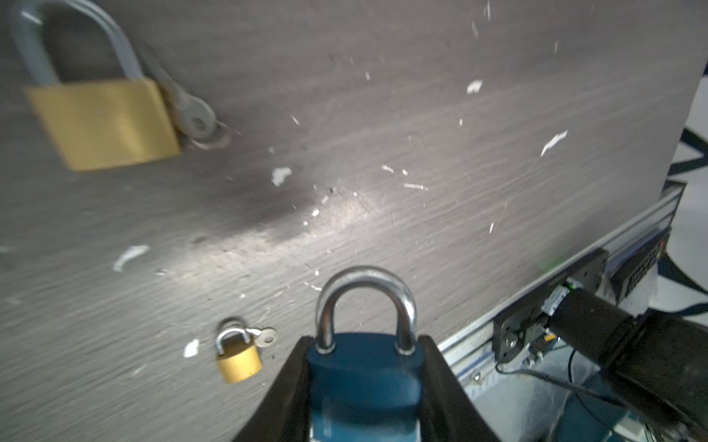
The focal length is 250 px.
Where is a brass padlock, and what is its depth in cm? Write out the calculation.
Position in the image: (237, 355)
Edge pixels: (229, 328), (243, 380)
Apparent size = √((243 - 229)² + (380 - 328)²) = 54 px
True size ≈ 3.2 cm
Distance from the camera = focal length × true size / apparent size = 250 × 3.2 / 54 = 14.8 cm
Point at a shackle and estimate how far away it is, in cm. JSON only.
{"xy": [372, 277], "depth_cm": 7.3}
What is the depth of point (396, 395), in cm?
7.5
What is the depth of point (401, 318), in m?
0.078
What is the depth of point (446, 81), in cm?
15.5
